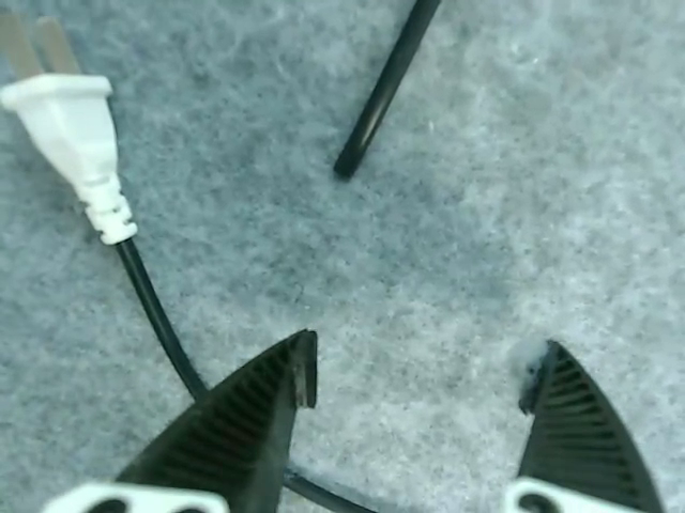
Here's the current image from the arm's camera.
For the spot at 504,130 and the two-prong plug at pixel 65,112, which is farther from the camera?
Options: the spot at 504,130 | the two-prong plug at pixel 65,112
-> the spot at 504,130
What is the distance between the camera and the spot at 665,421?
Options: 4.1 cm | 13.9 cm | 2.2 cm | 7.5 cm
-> 13.9 cm
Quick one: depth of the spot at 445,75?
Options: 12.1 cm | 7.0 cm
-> 12.1 cm
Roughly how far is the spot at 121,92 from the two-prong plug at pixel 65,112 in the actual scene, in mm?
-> 20 mm
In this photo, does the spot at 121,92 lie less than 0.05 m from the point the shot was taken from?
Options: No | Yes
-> No
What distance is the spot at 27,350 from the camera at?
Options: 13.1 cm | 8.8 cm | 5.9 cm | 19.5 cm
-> 13.1 cm
